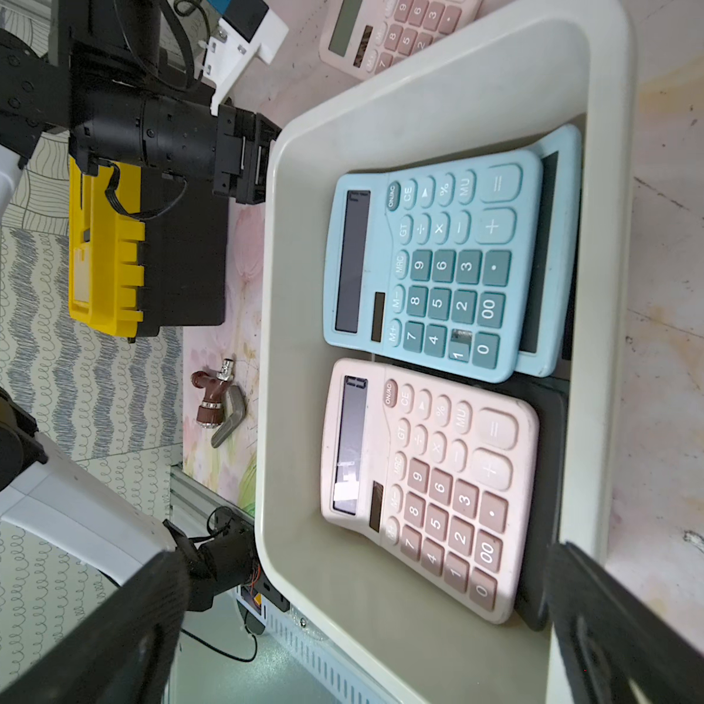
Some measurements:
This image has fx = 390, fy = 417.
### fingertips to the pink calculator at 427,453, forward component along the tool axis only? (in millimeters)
Looks like 132 mm.

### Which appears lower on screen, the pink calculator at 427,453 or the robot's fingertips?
In the shot, the robot's fingertips appear lower than the pink calculator at 427,453.

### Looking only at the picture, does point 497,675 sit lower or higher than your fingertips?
Point 497,675 is lower in the picture.

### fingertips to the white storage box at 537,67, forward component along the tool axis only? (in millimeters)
Looks like 137 mm.

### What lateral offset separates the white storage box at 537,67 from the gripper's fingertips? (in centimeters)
I'd say 7.3 cm right.

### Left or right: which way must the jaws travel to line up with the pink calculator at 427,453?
Looks like right.

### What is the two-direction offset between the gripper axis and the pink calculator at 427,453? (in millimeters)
It's 40 mm right and 81 mm down in the gripper's frame.

